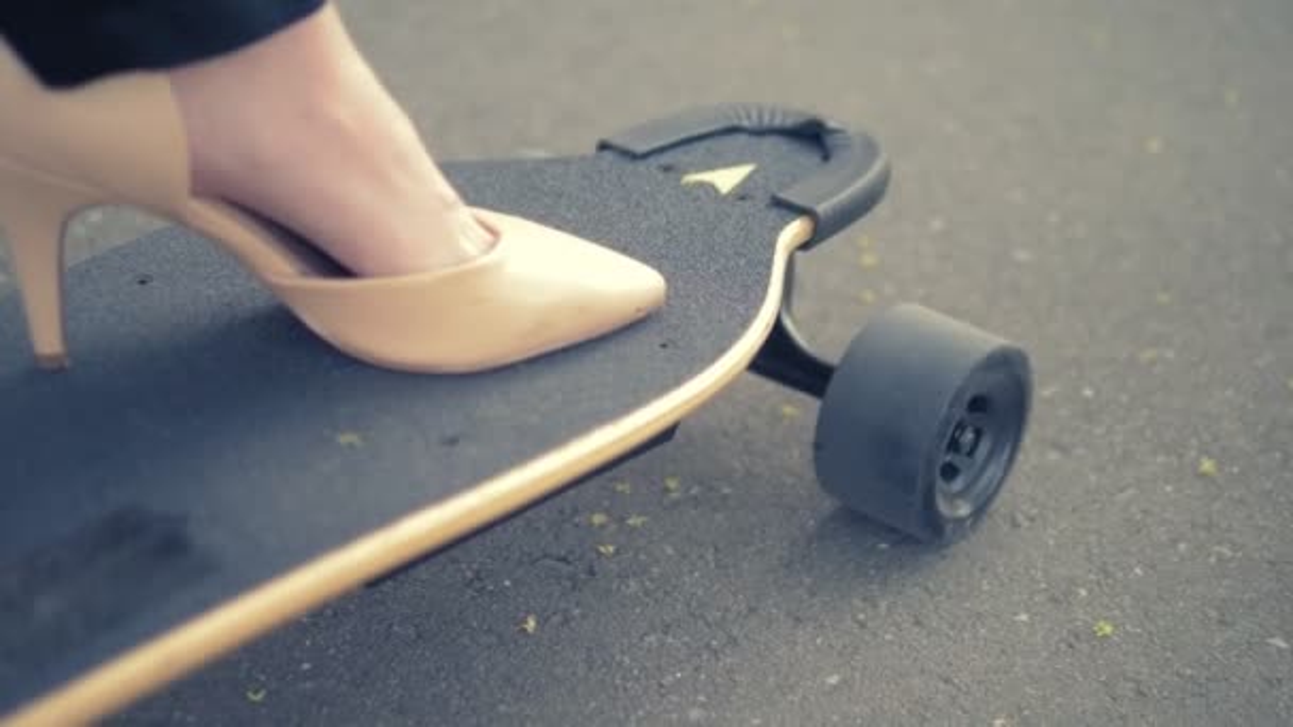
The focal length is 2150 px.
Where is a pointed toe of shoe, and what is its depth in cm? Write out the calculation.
Pixel: (483, 305)
Edge pixels: (305, 322), (662, 279)
Size in pixels = √((662 − 305)² + (322 − 279)²) = 360 px
Physical size ≈ 13.5 cm
Distance from the camera = focal length × physical size / size in pixels = 2150 × 13.5 / 360 = 80.6 cm
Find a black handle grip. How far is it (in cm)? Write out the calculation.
Pixel: (807, 196)
Edge pixels: (605, 139), (885, 186)
Size in pixels = √((885 − 605)² + (186 − 139)²) = 284 px
Physical size ≈ 13.0 cm
Distance from the camera = focal length × physical size / size in pixels = 2150 × 13.0 / 284 = 98.4 cm
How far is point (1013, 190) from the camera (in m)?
1.287
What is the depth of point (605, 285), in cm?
83.5
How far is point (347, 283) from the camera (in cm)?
79.5
